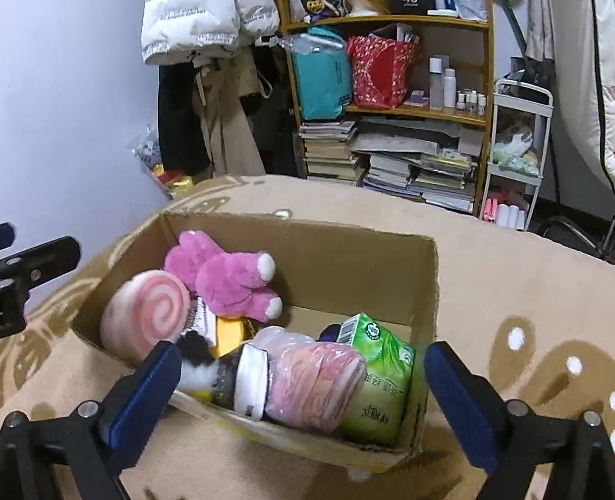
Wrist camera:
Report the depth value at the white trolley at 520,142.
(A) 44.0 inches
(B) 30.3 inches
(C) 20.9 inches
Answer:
(B)
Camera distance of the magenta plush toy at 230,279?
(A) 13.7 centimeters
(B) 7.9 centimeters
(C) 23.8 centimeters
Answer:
(C)
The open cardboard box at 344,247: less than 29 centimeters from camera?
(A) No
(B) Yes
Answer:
(B)
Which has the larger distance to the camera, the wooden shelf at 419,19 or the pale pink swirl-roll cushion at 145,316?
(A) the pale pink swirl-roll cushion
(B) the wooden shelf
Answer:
(B)
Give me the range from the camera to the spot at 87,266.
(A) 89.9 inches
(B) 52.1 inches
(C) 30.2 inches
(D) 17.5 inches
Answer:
(D)
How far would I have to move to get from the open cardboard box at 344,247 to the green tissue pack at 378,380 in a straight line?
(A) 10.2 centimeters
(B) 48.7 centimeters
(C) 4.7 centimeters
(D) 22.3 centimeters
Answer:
(A)
